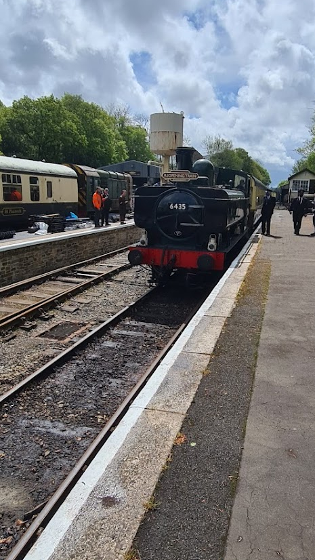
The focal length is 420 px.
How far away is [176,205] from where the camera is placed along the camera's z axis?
9182 millimetres

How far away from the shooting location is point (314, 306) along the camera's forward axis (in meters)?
7.32

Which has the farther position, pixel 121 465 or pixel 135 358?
pixel 135 358

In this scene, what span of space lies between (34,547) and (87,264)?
1129cm

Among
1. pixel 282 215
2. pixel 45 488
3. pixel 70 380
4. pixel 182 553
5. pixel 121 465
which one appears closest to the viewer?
pixel 182 553

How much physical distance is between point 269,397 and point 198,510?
1.71m

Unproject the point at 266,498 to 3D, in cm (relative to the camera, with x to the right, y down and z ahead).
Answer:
(73, 146, 283)

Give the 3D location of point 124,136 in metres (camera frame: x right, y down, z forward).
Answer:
(-6.01, -26.28, 76.67)

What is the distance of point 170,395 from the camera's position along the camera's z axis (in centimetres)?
422

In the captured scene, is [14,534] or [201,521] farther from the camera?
[14,534]

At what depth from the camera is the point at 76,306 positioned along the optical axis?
30.1 ft

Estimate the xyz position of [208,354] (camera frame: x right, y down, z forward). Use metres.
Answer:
(0.64, 0.93, 5.22)

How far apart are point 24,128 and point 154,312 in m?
43.5

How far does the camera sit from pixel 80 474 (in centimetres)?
365

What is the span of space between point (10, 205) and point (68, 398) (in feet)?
45.3

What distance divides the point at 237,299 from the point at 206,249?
179 centimetres

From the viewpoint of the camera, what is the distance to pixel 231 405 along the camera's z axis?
4.05 metres

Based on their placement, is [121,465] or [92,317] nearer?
[121,465]

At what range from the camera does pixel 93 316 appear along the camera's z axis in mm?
8566

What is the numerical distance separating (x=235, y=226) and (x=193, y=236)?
2.73m

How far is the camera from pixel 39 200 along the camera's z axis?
1934 cm

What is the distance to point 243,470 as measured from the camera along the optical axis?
10.3 ft

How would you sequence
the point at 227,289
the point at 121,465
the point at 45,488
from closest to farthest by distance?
the point at 121,465, the point at 45,488, the point at 227,289
